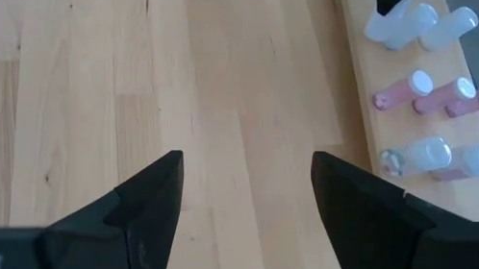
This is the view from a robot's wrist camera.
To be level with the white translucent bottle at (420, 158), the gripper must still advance 7.2 in.
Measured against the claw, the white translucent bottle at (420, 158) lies right.
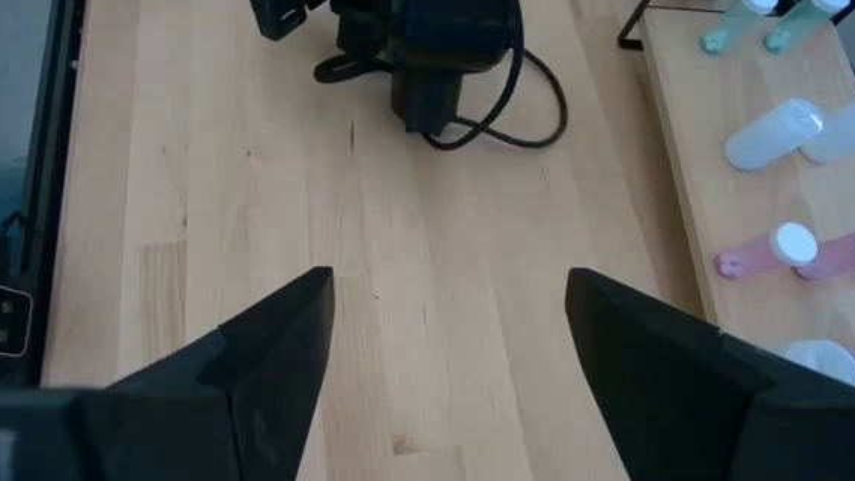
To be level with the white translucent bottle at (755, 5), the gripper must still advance 12.9 in.
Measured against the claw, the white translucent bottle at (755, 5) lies right.
